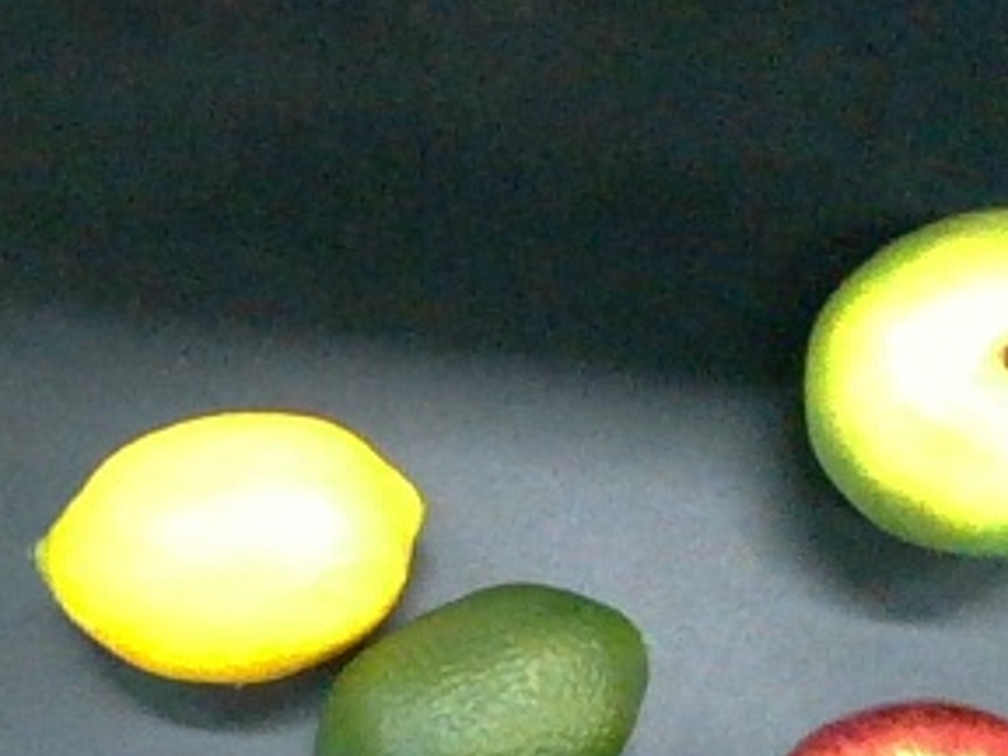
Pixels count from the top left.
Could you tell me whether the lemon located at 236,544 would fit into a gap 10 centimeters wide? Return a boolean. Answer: true
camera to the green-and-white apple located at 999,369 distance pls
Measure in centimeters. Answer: 30.7
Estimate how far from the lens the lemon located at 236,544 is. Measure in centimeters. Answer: 32.1
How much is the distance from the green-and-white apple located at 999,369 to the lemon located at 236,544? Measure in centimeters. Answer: 17.5
